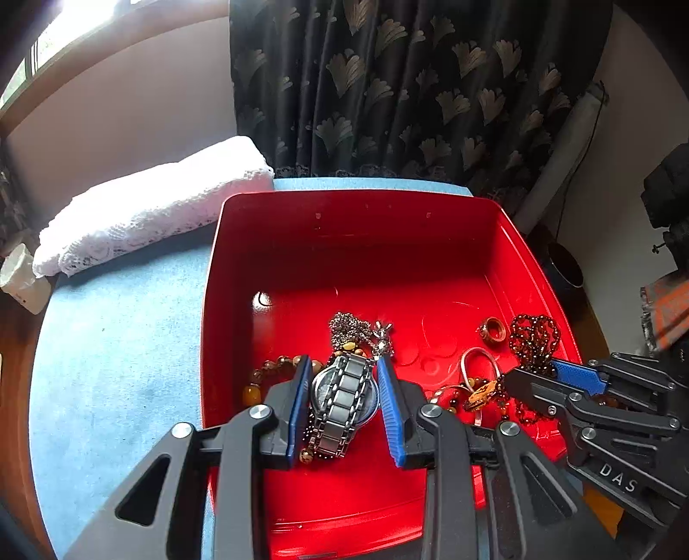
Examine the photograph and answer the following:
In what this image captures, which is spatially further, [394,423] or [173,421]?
[173,421]

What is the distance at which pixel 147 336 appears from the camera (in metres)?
0.172

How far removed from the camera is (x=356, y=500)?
0.133 m

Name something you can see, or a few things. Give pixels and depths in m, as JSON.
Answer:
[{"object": "red bin", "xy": [225, 266], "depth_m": 0.165}, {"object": "watch", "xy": [342, 397], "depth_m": 0.106}]

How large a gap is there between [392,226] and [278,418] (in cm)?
19.6

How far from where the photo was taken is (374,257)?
0.244 m

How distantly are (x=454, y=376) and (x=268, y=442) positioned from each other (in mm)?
167

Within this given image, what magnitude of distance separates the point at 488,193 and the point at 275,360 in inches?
43.91

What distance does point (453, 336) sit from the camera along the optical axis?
211 mm

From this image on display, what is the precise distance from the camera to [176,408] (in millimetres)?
149

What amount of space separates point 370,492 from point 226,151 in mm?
359

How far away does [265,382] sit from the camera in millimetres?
166

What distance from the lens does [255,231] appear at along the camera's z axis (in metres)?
0.204

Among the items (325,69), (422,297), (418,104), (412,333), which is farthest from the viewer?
(418,104)

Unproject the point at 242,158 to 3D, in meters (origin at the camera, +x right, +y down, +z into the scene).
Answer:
(-0.108, -0.143, 0.241)

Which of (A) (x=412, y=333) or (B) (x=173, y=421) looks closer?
(B) (x=173, y=421)

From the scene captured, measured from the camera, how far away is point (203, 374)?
10.7 cm

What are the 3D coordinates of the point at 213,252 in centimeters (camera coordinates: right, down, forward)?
(-7.8, -2.4, 14.3)
